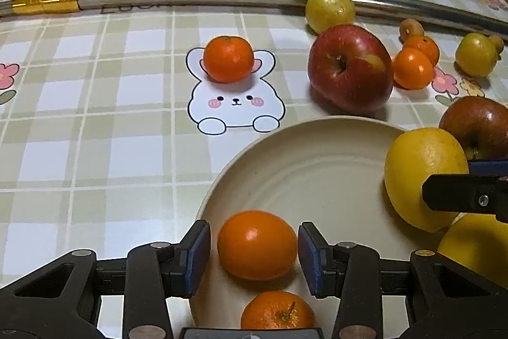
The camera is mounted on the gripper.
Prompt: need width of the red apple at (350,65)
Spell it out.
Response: six centimetres

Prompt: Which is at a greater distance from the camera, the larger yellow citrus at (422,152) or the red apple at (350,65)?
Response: the red apple

